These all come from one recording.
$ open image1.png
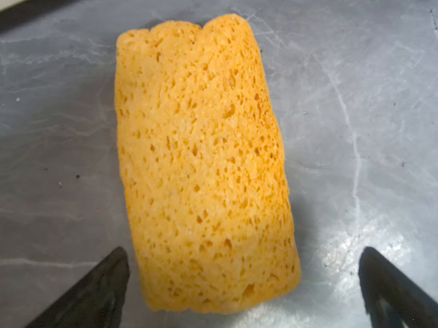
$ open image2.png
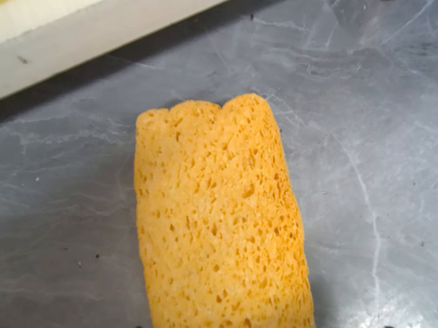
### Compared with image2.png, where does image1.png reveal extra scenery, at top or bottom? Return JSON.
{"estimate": "bottom"}

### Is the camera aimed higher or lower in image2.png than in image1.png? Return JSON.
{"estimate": "higher"}

